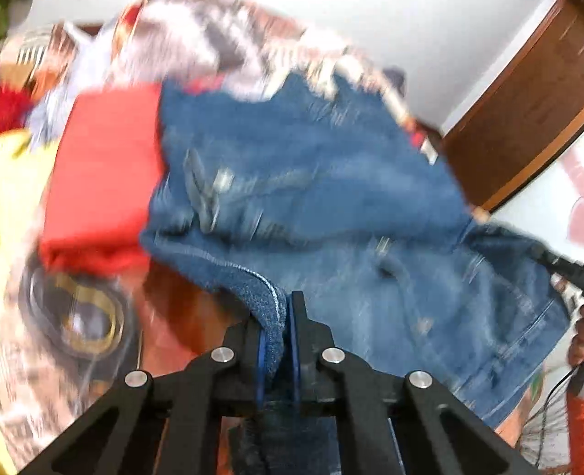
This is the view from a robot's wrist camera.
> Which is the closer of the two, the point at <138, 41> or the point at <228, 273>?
The point at <228, 273>
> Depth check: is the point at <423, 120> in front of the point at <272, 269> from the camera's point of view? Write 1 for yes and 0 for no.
0
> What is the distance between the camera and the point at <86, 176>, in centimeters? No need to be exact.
21 cm
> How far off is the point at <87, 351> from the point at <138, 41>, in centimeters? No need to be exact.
44 cm
